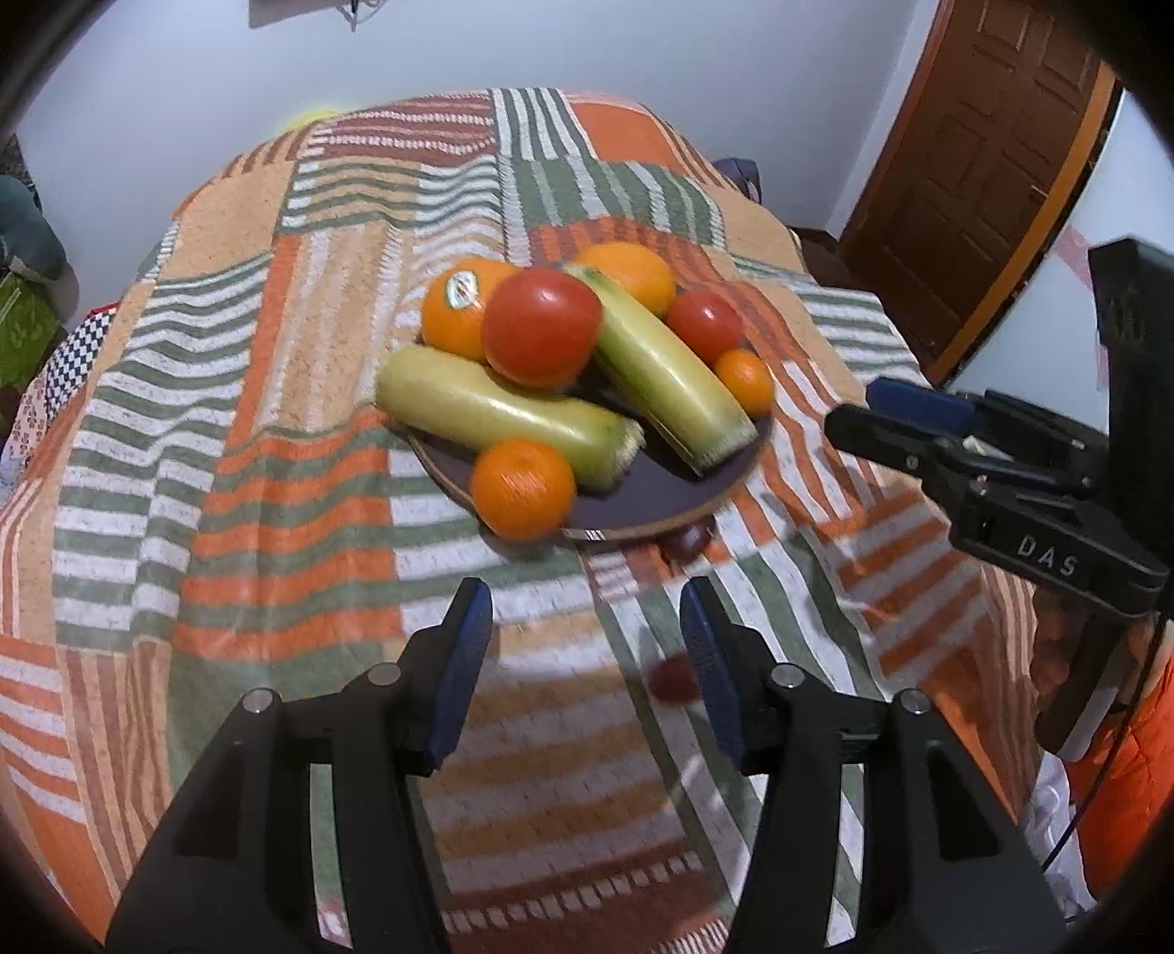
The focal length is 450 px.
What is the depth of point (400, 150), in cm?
32.0
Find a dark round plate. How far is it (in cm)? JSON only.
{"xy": [658, 498], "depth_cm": 19.4}
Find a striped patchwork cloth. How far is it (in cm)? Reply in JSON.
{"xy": [218, 525], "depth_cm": 16.0}
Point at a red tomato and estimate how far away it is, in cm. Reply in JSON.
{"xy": [540, 329], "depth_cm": 15.5}
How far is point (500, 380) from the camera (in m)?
0.178
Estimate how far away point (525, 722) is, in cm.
14.1
